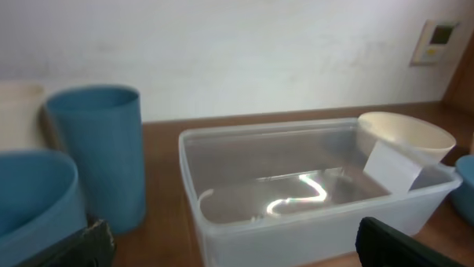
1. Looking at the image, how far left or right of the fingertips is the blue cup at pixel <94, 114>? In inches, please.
For the blue cup at pixel <94, 114>: 5.1 in left.
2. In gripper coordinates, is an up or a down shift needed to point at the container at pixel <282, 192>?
In gripper coordinates, the vertical direction toward the container at pixel <282, 192> is down.
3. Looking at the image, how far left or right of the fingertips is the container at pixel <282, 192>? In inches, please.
For the container at pixel <282, 192>: 2.9 in right.
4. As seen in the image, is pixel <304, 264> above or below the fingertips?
Pixel <304, 264> appears below the fingertips in the image.
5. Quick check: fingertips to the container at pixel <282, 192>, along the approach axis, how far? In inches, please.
10.3 in in the pointing direction.
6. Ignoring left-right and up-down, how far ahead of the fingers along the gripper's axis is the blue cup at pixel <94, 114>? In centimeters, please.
About 14.7 cm, forward only.
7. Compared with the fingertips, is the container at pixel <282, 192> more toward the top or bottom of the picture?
The container at pixel <282, 192> is nearer the top of the picture than the fingertips.
